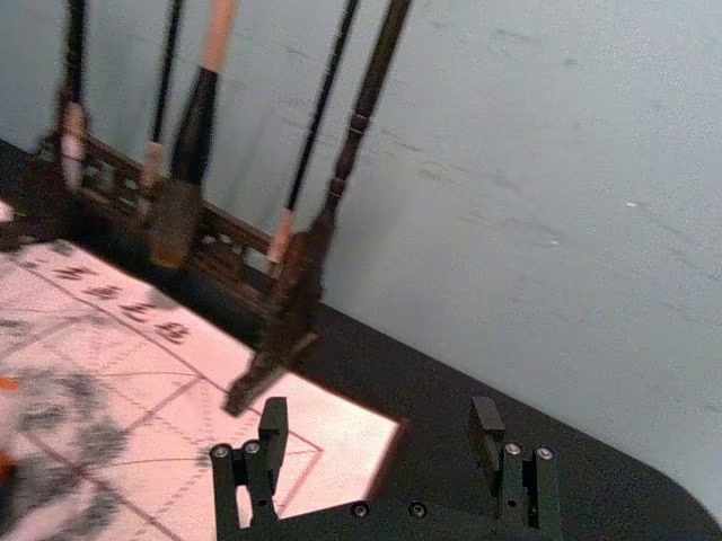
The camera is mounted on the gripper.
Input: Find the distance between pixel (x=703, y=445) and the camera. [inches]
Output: It's about 15 inches away.
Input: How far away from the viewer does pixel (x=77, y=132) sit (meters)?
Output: Depth: 0.35 meters.
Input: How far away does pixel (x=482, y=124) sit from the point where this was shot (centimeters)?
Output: The depth is 37 centimeters.
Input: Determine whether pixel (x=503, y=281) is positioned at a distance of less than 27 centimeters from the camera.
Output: no
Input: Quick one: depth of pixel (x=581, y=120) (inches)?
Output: I'd estimate 14 inches.
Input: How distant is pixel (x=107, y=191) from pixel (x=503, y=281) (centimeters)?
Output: About 35 centimeters apart.
